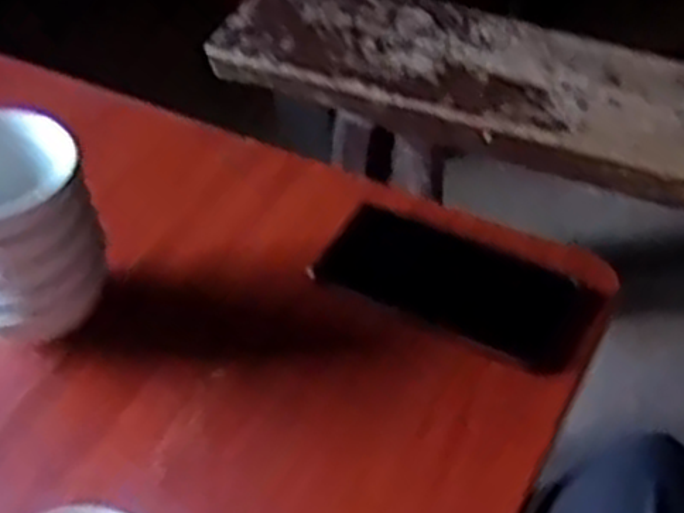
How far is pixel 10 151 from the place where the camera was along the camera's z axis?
64.0 centimetres

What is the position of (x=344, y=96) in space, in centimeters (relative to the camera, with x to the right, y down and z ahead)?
(0.3, -12.5, 88.6)

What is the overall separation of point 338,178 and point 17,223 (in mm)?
232

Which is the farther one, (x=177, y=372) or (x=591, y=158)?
(x=591, y=158)

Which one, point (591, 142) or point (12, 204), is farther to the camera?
point (591, 142)

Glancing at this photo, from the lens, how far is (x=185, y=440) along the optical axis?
0.643 m

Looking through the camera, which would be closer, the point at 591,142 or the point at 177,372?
the point at 177,372

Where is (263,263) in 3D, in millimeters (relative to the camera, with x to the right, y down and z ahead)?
(-49, 5, 717)

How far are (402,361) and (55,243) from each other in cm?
20.8

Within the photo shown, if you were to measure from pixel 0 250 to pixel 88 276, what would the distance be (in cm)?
6.8

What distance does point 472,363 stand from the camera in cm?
66.1

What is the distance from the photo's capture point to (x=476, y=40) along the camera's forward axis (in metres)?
0.905

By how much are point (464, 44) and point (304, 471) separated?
1.376 feet

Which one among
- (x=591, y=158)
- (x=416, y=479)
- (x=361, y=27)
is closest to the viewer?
(x=416, y=479)

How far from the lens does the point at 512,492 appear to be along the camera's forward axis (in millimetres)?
600

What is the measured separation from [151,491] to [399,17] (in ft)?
1.561

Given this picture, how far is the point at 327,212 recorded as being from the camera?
2.432 ft

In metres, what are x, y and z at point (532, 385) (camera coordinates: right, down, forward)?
(0.112, 0.075, 0.647)

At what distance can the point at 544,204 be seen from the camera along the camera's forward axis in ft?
4.213

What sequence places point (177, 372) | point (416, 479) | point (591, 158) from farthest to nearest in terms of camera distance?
point (591, 158) → point (177, 372) → point (416, 479)

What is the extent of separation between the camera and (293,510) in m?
0.603

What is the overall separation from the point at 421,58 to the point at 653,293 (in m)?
0.526

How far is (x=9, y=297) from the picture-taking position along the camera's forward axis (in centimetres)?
63.0
